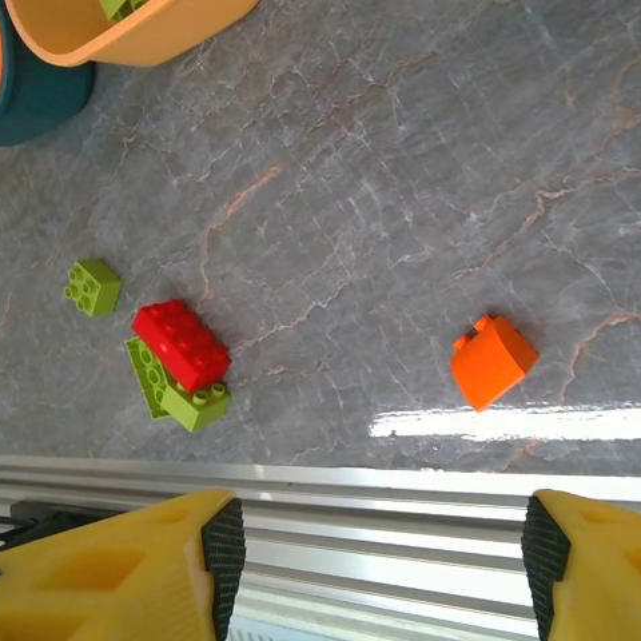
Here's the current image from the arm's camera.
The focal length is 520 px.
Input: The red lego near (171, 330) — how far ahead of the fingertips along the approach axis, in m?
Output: 0.236 meters.
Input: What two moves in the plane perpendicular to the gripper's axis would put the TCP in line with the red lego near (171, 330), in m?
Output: Left: 0.138 meters / down: 0.086 meters.
